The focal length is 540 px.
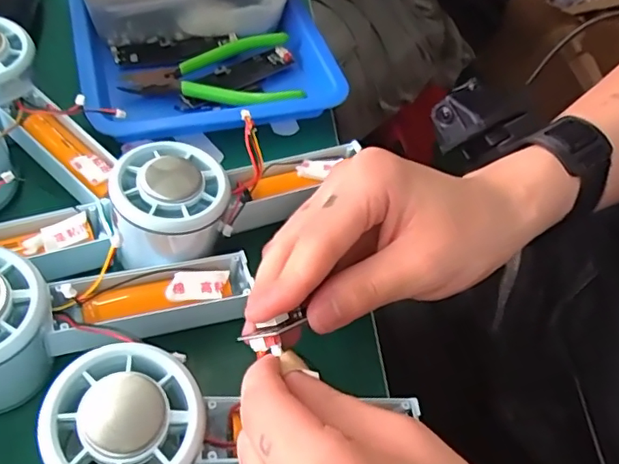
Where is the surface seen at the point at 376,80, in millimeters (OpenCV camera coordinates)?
(88, -203, 734)

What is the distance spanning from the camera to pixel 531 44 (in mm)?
1089

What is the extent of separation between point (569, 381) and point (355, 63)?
49.6 centimetres

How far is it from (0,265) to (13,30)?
0.546 feet

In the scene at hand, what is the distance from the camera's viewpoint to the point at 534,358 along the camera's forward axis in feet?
1.200

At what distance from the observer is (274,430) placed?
170 mm

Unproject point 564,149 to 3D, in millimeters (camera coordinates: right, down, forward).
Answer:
(130, -42, 290)

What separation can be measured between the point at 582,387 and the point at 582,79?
2.665ft

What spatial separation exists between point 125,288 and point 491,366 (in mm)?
248

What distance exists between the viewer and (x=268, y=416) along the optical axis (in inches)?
6.90

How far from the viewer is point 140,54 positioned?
0.392m

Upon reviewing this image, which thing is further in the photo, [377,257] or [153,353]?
[377,257]

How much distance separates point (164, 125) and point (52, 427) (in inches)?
7.72

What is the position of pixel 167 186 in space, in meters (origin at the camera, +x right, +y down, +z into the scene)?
(-0.067, -0.021, 0.249)

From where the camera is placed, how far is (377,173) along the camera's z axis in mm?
233

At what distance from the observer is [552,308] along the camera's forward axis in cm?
37.3

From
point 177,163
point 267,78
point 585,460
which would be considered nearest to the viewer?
point 177,163

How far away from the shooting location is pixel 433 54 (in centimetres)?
76.8

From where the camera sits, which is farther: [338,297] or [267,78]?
[267,78]

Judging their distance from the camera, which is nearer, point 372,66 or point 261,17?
point 261,17

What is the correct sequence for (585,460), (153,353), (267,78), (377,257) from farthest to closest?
(267,78) > (585,460) > (377,257) > (153,353)

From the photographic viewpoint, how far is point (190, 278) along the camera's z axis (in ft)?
0.849

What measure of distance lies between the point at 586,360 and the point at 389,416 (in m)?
0.211
